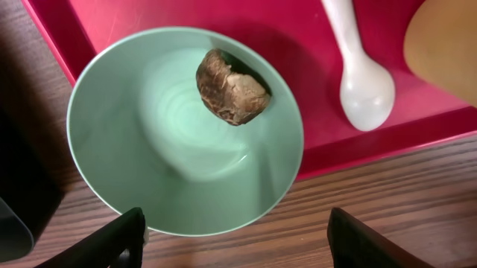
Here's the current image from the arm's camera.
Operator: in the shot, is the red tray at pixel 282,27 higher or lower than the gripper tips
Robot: higher
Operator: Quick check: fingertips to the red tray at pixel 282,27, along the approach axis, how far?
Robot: 8.6 centimetres
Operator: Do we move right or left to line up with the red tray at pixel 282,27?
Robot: right
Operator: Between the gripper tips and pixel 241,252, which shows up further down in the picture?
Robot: pixel 241,252
